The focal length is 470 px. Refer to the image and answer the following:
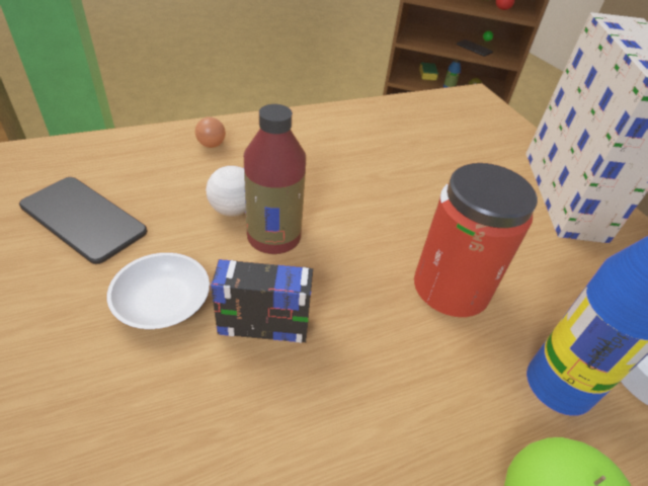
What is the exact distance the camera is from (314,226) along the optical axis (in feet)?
1.790

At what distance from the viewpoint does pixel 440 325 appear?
18.14 inches

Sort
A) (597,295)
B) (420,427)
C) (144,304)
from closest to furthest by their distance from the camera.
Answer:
(597,295)
(420,427)
(144,304)

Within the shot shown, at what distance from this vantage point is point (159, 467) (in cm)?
34.8

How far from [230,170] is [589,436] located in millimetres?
419

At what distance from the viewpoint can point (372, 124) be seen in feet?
2.349

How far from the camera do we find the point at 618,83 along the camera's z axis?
48.0 cm

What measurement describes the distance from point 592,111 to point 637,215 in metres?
0.178

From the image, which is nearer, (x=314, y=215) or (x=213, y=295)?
(x=213, y=295)

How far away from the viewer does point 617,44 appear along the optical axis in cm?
49.0

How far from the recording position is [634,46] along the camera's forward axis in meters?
0.486

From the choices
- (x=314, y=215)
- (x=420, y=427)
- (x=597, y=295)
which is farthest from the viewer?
(x=314, y=215)

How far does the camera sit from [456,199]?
0.391m

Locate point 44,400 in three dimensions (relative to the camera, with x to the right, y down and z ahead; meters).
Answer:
(-0.223, 0.125, 0.376)

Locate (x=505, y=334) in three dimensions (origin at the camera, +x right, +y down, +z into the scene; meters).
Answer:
(0.176, 0.089, 0.459)

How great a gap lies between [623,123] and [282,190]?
1.111 feet

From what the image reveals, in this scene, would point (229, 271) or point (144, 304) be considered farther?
point (144, 304)

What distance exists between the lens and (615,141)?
47.3cm

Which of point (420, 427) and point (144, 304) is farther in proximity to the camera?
point (144, 304)

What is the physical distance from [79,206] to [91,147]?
0.128 metres

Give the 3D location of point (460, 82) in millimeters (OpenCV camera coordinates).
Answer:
(607, -715, 2109)

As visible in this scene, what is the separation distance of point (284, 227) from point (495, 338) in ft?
0.768

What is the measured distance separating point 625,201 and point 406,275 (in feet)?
0.847
